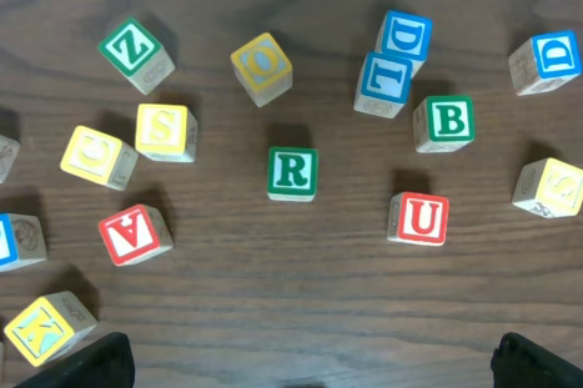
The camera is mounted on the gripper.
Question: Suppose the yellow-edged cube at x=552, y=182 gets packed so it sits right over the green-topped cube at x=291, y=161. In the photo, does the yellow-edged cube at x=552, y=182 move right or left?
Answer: left

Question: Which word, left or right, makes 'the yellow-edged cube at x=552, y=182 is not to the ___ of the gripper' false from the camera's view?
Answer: right

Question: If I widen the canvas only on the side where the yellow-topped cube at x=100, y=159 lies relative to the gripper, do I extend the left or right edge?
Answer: left

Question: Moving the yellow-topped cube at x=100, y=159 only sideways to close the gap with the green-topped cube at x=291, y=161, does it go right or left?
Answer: right

